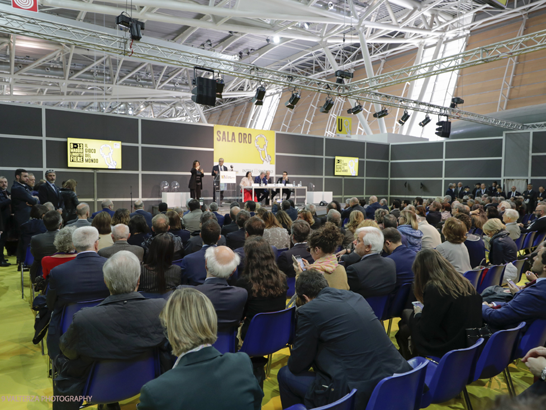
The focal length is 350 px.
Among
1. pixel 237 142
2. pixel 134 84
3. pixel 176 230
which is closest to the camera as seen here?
pixel 176 230

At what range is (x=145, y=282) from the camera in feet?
8.54

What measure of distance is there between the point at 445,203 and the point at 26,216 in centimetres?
846

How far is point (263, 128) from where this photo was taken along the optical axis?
26.7m

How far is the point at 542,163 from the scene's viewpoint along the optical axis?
13983mm

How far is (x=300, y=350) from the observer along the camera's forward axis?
182 cm

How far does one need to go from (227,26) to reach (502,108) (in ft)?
43.5

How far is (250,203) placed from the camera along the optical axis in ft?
22.5

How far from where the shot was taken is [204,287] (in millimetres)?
2262

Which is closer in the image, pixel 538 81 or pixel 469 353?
pixel 469 353

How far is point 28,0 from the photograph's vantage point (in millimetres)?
8013

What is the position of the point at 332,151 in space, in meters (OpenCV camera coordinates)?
(2.66, -2.38, 15.64)

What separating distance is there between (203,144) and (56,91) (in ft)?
50.2

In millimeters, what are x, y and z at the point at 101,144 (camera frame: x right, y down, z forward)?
(-5032, -1793, 10501)

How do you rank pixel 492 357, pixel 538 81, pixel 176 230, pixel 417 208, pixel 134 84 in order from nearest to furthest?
1. pixel 492 357
2. pixel 176 230
3. pixel 417 208
4. pixel 538 81
5. pixel 134 84

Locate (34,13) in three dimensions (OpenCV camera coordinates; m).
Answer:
(-6.75, -5.42, 10.16)

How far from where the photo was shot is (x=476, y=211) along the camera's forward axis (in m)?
6.44

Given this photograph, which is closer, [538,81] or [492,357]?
[492,357]

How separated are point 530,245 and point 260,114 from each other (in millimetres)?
22829

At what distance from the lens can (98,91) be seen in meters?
19.9

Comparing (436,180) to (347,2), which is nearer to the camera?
(347,2)

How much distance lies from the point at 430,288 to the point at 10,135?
10.7 m

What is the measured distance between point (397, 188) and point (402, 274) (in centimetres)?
1552
